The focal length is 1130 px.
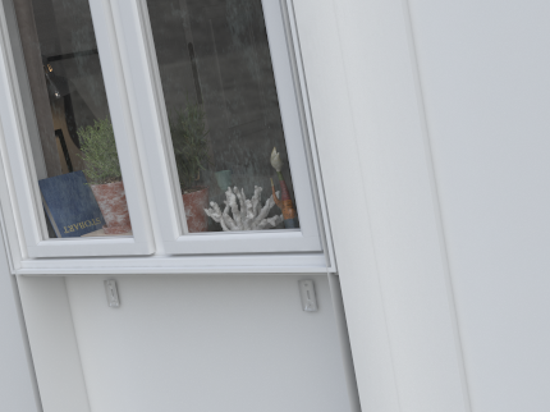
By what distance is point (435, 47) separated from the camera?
7.86 feet

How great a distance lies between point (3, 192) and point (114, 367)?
0.59m

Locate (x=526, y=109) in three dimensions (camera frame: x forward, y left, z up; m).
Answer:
(2.31, -0.49, 0.19)

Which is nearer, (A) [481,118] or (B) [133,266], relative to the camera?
(A) [481,118]

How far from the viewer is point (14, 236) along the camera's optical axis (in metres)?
3.10

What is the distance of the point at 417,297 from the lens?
2.52 metres

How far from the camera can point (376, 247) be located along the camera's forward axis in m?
2.55

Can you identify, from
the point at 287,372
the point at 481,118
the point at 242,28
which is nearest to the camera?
the point at 481,118

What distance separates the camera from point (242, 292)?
2852mm

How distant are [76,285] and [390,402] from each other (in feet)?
3.48

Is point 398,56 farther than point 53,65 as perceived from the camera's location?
No

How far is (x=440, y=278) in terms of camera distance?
97.6 inches

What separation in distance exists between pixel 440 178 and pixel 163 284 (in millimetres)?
891

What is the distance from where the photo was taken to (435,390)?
255 cm

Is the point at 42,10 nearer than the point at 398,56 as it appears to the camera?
No

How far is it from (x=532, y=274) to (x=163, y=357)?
111 centimetres

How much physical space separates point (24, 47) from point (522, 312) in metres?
1.44

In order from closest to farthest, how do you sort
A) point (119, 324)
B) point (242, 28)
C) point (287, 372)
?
point (242, 28) < point (287, 372) < point (119, 324)

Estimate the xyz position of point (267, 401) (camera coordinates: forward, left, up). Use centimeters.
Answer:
(288, 2, -49)

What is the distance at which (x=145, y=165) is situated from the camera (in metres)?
2.80

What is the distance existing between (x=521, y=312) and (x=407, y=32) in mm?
623

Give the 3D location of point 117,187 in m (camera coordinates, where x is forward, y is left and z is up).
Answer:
(2.87, 0.40, 0.05)

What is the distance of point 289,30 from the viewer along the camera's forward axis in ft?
7.87
